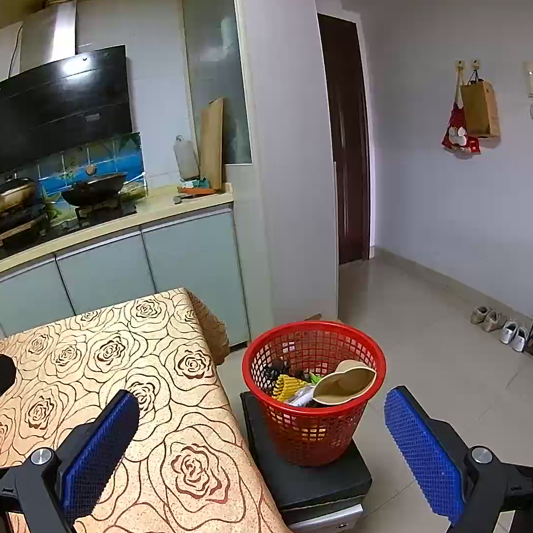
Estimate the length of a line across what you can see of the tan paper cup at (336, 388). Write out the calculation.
True size ~ 8.5 cm
Edges: (317, 402), (369, 367)
Size in the image = sqrt((369 - 317)**2 + (402 - 367)**2) = 63 px
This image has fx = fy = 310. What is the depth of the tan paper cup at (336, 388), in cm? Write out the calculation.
Depth = focal length * true size / size in the image = 310 * 8.5 / 63 = 41.8 cm
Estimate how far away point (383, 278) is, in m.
2.09
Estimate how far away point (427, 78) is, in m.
1.33
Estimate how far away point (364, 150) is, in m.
2.03
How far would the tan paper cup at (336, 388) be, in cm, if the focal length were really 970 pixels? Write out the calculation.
Depth = focal length * true size / size in the image = 970 * 8.5 / 63 = 130.9 cm
